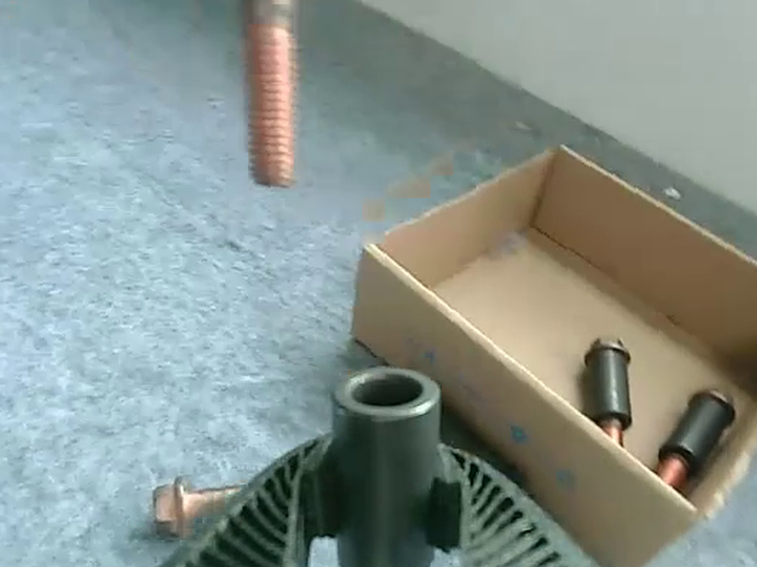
What's the actual width across the brown cardboard box? I'd estimate 0.164 m.
Identify the one closer to the camera: the copper threaded bolt at (267, 20) or the brown cardboard box. Should be the copper threaded bolt.
